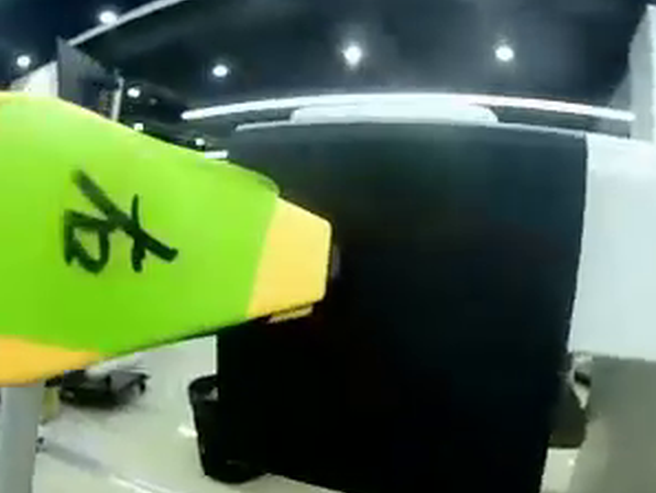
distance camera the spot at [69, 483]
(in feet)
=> It's about 4 ft away.
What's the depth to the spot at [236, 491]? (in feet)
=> Close to 4 ft.
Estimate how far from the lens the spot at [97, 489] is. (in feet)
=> Roughly 4 ft from the viewpoint.
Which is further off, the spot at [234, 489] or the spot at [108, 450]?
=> The spot at [108, 450] is further away.
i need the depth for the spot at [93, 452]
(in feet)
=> The camera is 4 ft from the spot at [93, 452].
